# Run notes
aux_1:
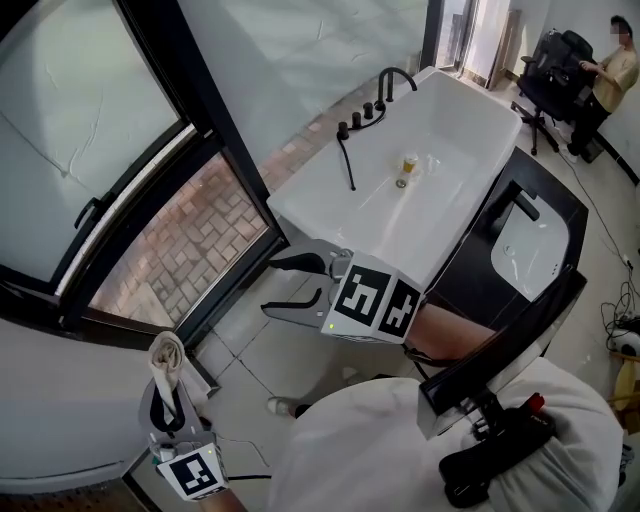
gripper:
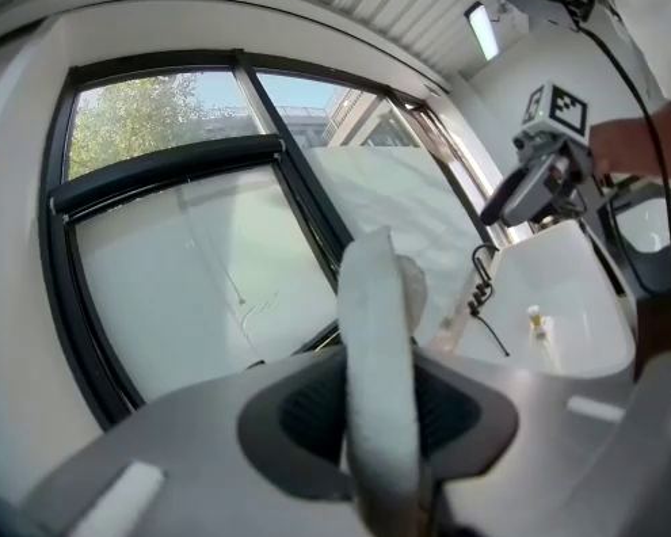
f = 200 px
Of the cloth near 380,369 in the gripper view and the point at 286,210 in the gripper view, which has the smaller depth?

That's the cloth near 380,369 in the gripper view.

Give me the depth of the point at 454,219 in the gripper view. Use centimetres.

I'd estimate 153.5 centimeters.

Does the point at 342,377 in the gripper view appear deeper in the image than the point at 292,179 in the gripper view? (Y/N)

N

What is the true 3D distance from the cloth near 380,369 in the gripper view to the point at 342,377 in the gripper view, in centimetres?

Somewhere around 2.1 centimeters.

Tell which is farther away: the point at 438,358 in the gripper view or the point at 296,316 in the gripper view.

The point at 296,316 in the gripper view is further away.

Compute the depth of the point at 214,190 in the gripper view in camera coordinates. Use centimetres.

67.9 centimeters or so.

